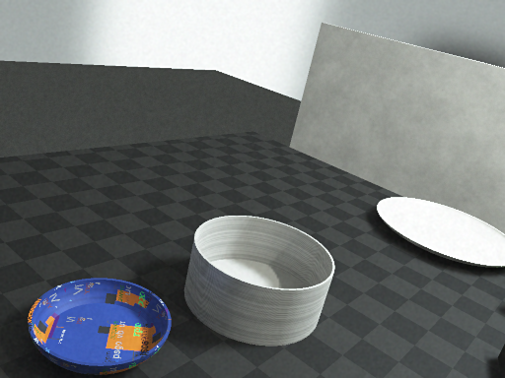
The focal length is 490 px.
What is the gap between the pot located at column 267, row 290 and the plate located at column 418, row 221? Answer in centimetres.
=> 19.6cm.
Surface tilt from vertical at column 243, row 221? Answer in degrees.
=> 2 deg.
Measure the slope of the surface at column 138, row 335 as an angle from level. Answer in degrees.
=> 0 deg.
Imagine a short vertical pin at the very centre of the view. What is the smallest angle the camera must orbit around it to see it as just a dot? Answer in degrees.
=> 69 deg.
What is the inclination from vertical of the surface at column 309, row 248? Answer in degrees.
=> 0 deg.
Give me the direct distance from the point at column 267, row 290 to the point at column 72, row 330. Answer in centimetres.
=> 14.3cm.
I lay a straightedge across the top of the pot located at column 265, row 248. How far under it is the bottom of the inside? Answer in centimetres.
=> 4.8cm.
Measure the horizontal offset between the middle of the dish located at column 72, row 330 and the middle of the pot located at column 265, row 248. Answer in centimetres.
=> 14.0cm.
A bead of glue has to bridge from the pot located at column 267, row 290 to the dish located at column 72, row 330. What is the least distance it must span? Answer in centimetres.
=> 3.1cm.
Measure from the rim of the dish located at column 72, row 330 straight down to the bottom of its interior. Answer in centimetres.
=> 1.6cm.
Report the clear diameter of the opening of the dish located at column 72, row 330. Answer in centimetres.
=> 9.2cm.
